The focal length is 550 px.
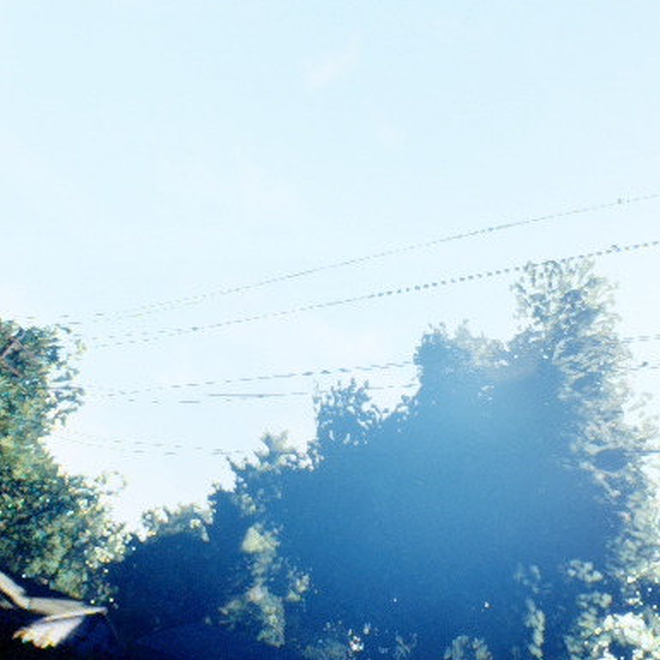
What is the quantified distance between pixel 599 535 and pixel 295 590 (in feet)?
163

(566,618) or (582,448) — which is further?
(566,618)

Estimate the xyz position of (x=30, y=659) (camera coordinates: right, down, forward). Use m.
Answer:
(-9.23, 10.43, 17.81)

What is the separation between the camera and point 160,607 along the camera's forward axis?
1652 inches

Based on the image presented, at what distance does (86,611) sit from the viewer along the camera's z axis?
3608 cm

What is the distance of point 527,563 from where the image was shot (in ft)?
90.9

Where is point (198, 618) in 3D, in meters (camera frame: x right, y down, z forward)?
(-10.16, 23.06, 43.54)

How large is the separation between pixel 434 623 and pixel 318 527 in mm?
10406

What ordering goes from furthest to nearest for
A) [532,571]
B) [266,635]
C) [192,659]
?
[266,635] > [192,659] > [532,571]

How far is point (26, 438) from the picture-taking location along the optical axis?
77.8 m

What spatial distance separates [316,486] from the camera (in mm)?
37789

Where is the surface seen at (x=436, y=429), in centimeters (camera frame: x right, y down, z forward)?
(599, 565, 2937)

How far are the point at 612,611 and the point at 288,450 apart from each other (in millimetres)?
30399

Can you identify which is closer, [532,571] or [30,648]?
[30,648]

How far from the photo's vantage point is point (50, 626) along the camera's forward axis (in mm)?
34263

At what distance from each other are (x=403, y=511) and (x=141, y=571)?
4204cm

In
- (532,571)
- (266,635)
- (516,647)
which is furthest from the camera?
(266,635)

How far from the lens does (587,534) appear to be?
33.4 metres

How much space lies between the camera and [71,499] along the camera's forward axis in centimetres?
6145

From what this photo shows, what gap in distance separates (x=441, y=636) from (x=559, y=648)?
685 cm

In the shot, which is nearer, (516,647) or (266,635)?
(516,647)

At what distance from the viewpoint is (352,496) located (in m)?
33.4

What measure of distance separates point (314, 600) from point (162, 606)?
37.8 feet
